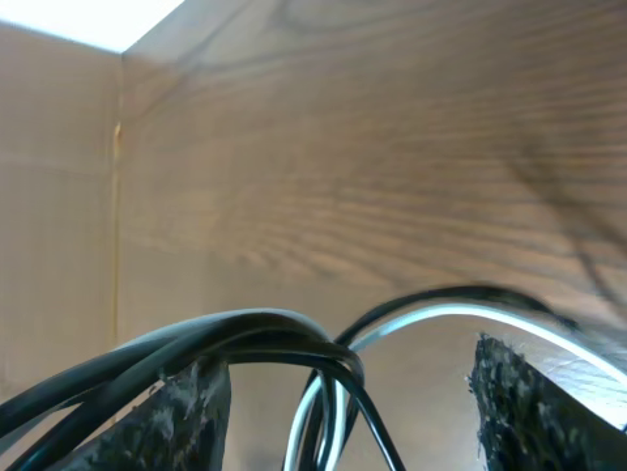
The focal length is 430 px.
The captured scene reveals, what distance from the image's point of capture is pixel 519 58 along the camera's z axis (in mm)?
239

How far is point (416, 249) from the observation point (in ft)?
0.971

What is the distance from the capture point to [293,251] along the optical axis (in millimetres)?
405

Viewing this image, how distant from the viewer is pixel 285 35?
0.416m

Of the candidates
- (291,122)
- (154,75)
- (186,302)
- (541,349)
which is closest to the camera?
(541,349)

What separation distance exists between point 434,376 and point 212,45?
0.467 metres

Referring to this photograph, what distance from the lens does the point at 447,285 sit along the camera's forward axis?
0.276 meters

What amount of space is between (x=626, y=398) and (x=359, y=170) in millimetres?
225

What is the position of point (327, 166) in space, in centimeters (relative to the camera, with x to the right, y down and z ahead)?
(1.3, -6.0, 36.9)

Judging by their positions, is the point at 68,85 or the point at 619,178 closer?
the point at 619,178

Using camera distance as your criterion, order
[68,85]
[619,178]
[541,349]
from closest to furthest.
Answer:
1. [619,178]
2. [541,349]
3. [68,85]

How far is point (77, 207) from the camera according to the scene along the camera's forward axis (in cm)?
79.0

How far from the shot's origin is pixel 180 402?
78mm

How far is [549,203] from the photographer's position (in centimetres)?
22.7

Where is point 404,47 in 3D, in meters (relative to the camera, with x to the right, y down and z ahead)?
(0.067, -0.137, 0.304)

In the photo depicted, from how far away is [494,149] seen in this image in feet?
0.824

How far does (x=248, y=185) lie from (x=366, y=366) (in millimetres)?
235

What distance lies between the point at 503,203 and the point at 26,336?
808 mm

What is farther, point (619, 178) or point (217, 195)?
point (217, 195)

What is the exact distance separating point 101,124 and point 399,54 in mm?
679

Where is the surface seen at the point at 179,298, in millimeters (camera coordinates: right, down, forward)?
(-186, 88, 605)

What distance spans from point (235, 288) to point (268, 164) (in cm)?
14.8

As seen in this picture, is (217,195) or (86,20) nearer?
(217,195)
